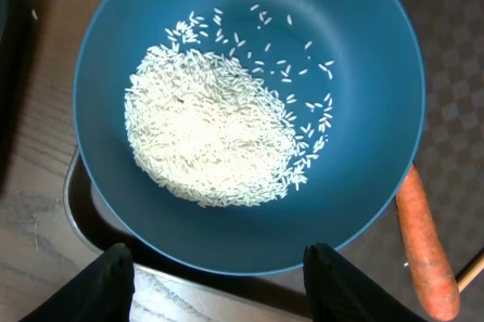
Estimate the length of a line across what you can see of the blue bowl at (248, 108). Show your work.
Physical size ≈ 19.8 cm
Edge pixels: (74, 108), (423, 108)
Size in pixels = 423 − 74 = 349 px
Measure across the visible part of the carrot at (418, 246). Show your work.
Physical size ≈ 2.3 cm
Edge pixels: (406, 251), (438, 240)
Size in pixels = √((438 − 406)² + (251 − 240)²) = 34 px
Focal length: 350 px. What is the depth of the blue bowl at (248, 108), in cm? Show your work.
Depth = focal length × physical size ÷ size in pixels = 350 × 19.8 ÷ 349 = 19.9 cm
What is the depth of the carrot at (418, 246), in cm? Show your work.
Depth = focal length × physical size ÷ size in pixels = 350 × 2.3 ÷ 34 = 23.7 cm
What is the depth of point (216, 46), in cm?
23.3
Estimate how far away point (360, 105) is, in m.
0.237
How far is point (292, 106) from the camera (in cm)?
24.4
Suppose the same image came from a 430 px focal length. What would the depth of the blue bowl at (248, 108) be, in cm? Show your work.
Depth = focal length × physical size ÷ size in pixels = 430 × 19.8 ÷ 349 = 24.4 cm
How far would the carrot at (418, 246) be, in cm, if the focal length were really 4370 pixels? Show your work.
Depth = focal length × physical size ÷ size in pixels = 4370 × 2.3 ÷ 34 = 295.6 cm
